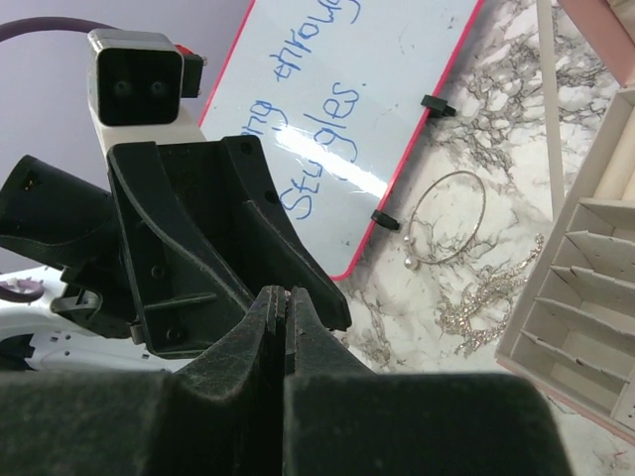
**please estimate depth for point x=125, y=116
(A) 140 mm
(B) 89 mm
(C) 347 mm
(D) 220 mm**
(D)

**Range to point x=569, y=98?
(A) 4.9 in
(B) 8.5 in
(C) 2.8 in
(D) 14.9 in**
(D)

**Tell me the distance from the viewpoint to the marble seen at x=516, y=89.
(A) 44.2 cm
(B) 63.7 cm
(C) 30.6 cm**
(A)

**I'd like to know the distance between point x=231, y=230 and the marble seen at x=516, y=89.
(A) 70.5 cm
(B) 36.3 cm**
(B)

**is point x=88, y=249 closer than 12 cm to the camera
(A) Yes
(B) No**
(B)

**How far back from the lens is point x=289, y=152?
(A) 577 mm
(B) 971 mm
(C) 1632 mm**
(A)

